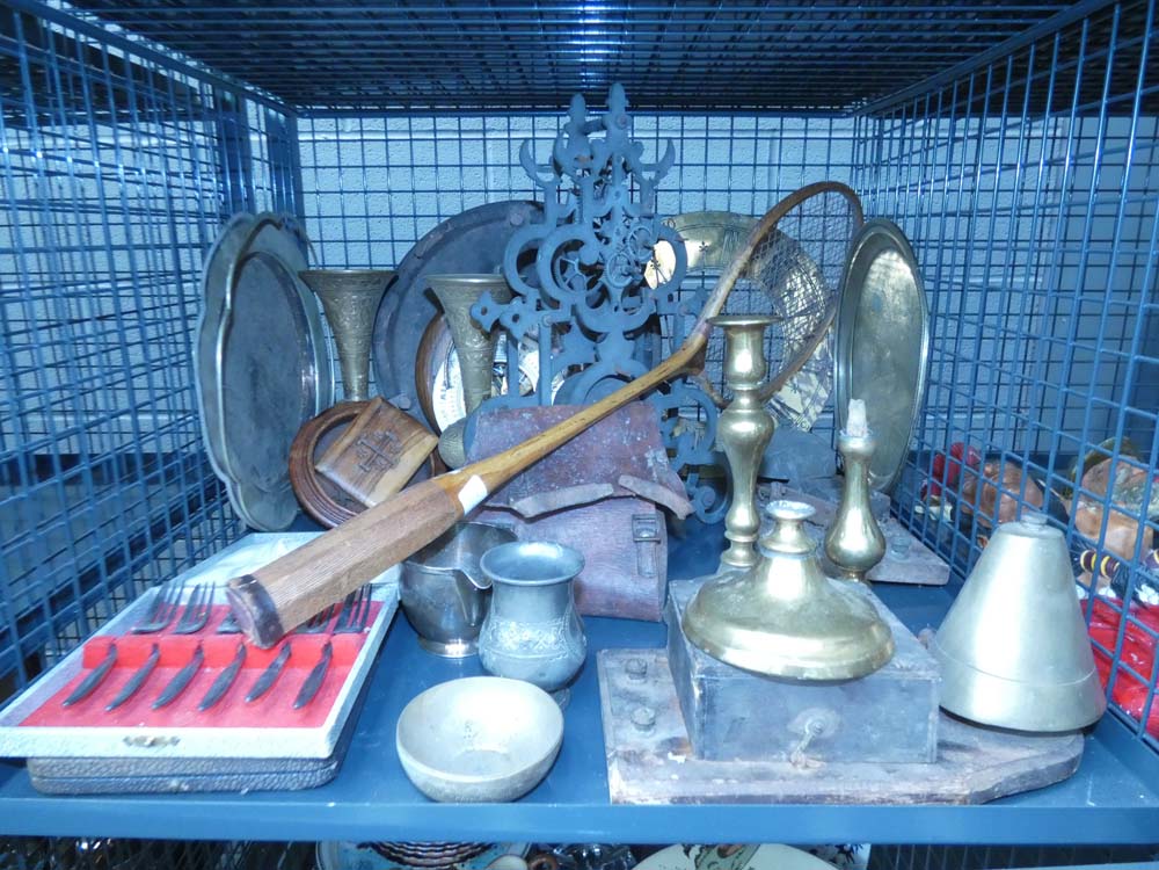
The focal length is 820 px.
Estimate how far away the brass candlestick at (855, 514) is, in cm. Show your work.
Edge pixels: (862, 399), (839, 576)
Physical size ≈ 20.1 cm
Size in the image = √((862 - 839)² + (576 - 399)²) = 178 px
Depth = focal length · physical size / size in the image = 820 · 20.1 / 178 = 92.6 cm
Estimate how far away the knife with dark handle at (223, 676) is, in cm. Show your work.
Edge pixels: (246, 646), (201, 711)
Physical size ≈ 7.5 cm
Size in the image = √((246 - 201)² + (711 - 646)²) = 79 px
Depth = focal length · physical size / size in the image = 820 · 7.5 / 79 = 77.8 cm
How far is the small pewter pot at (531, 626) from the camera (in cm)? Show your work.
Edge pixels: (549, 542), (549, 693)
Physical size ≈ 15.4 cm
Size in the image = 693 - 542 = 151 px
Depth = focal length · physical size / size in the image = 820 · 15.4 / 151 = 83.6 cm
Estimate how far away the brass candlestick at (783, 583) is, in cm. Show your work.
Edge pixels: (682, 628), (890, 628)
Physical size ≈ 18.6 cm
Size in the image = 890 - 682 = 208 px
Depth = focal length · physical size / size in the image = 820 · 18.6 / 208 = 73.3 cm
